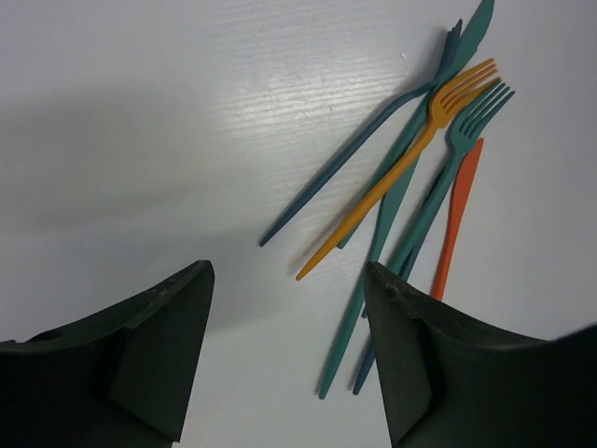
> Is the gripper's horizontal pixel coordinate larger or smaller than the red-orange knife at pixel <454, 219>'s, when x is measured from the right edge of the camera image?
larger
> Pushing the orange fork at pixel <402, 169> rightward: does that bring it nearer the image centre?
no
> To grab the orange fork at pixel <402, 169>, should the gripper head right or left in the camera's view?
right
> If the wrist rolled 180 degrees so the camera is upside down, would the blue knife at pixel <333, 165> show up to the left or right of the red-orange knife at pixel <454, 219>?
right
